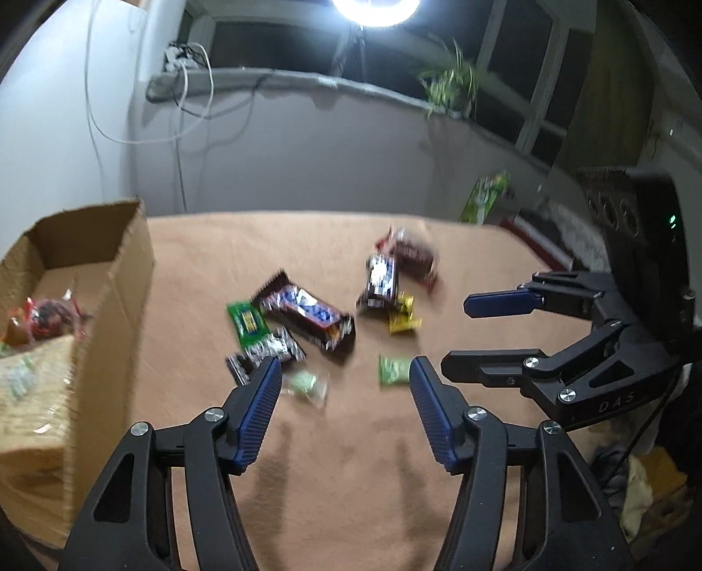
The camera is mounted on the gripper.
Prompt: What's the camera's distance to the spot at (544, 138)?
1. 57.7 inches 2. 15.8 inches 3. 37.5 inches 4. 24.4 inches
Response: 1

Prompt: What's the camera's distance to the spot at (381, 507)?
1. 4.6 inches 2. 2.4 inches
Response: 1

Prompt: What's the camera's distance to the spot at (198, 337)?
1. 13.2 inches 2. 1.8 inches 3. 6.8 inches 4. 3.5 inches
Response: 3

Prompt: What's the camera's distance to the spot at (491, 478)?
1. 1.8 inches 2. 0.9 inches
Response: 1

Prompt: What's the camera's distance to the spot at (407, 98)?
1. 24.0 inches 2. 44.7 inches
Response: 1

